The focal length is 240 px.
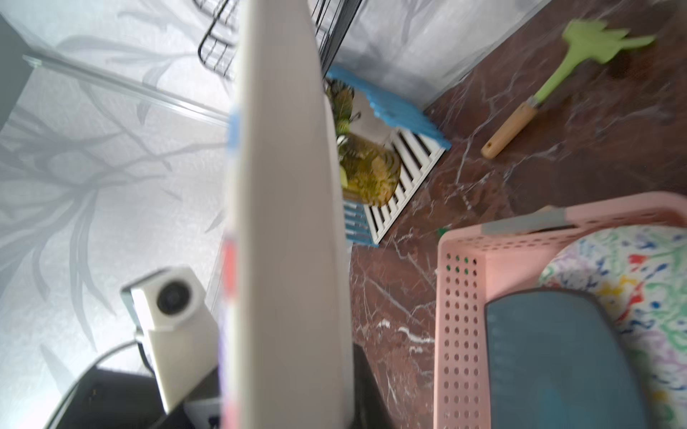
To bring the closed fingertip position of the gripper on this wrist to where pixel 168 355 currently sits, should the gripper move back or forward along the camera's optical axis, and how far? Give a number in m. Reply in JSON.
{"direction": "forward", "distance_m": 0.064}

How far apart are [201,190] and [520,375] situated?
79.2 cm

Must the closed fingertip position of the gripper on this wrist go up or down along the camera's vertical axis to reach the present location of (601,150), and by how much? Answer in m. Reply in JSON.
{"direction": "up", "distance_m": 0.116}

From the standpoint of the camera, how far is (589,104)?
27.7 centimetres

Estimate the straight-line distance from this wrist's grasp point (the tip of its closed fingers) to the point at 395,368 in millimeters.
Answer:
472

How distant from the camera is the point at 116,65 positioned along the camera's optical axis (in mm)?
622

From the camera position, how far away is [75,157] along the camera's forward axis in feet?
2.05

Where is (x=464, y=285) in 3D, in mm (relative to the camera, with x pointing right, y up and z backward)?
(180, -91, -337)

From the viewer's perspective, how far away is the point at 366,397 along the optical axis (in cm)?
6.5

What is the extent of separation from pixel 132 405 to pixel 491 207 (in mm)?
455

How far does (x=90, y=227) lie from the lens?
0.61 m

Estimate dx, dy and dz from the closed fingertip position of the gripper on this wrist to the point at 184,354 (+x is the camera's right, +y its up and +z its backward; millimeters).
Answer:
(-104, -37, -70)

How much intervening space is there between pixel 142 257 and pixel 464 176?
79.1cm

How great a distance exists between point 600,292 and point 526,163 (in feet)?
0.61

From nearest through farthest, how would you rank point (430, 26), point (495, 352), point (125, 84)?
point (495, 352) → point (430, 26) → point (125, 84)

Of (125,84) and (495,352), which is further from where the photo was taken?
(125,84)

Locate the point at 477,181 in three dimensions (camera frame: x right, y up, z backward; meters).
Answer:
(0.234, 0.053, -0.396)

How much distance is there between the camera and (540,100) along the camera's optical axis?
306 mm

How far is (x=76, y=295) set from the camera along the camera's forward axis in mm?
580

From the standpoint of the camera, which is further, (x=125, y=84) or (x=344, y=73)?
(x=125, y=84)

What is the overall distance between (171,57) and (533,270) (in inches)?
32.09

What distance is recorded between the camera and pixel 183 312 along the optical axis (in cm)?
16.3

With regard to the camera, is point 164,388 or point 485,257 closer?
point 164,388

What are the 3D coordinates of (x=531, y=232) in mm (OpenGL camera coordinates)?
(211, -17, -259)

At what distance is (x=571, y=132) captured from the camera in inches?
11.33

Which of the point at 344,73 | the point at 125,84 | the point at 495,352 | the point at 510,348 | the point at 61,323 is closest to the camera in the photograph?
the point at 510,348

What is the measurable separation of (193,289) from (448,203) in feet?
1.38
